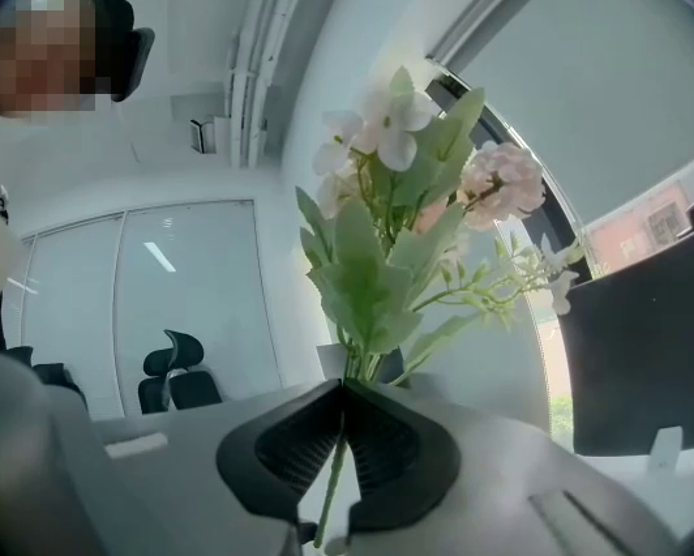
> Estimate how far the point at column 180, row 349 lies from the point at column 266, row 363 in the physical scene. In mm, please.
Looks like 690 mm.
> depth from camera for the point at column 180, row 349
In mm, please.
The point at column 180, row 349 sits about 623 mm away.
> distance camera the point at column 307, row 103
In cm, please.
97.7 cm.
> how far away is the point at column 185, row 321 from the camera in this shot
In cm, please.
The depth is 110.5 cm.
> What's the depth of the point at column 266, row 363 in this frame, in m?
Maybe 1.231 m.
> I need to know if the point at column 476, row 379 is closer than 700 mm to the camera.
yes
